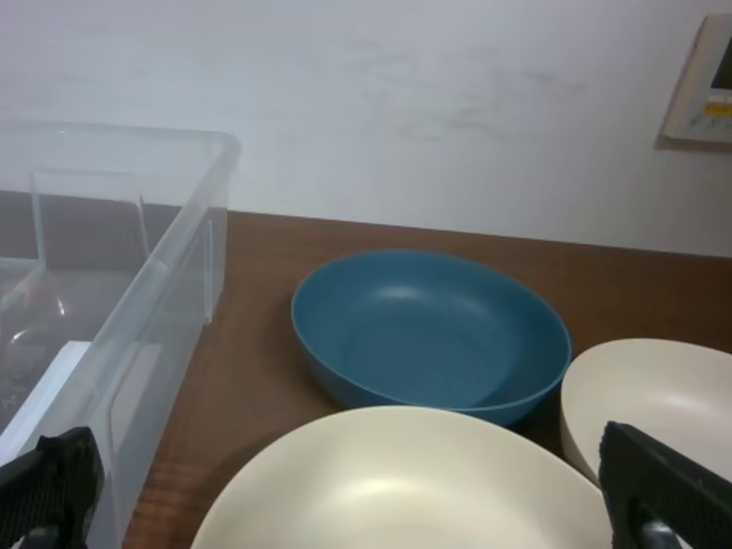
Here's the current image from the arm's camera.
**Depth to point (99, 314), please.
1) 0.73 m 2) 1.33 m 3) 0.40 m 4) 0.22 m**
3) 0.40 m

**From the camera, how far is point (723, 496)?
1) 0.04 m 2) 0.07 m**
2) 0.07 m

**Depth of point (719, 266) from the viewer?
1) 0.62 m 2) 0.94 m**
1) 0.62 m

